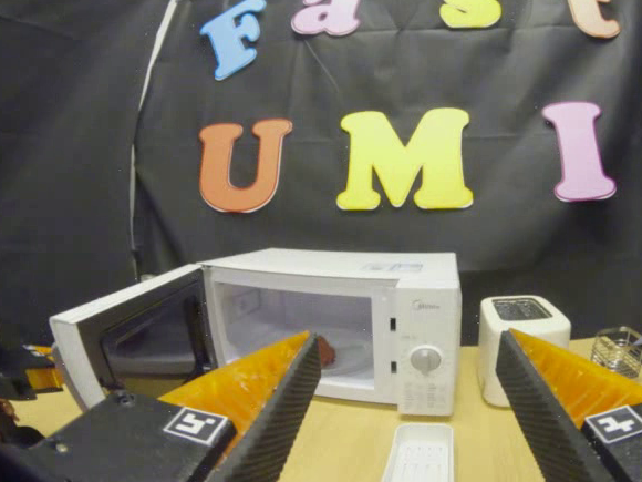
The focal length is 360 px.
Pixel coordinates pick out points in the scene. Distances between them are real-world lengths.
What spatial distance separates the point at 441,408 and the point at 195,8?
1679 millimetres

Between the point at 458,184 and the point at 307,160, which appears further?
the point at 307,160

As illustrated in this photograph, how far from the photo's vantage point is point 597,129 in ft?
2.223

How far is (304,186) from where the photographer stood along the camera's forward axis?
99.2 centimetres

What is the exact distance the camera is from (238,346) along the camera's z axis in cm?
66.6

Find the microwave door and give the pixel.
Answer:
(132, 332)

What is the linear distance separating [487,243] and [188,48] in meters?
1.305

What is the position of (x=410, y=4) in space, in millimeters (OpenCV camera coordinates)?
(246, -851, 874)

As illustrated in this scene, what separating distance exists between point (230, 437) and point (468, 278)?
33.99 inches

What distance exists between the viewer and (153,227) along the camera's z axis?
3.808ft

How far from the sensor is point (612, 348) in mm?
439

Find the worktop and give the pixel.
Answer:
(348, 479)

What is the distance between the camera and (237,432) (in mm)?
86

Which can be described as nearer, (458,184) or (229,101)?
(458,184)

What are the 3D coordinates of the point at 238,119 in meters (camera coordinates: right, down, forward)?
(-0.278, -0.426, 1.054)

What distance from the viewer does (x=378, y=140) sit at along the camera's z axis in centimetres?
93.4

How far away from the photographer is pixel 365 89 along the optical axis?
0.937 meters

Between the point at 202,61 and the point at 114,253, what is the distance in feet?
2.643

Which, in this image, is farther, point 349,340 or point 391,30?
point 391,30
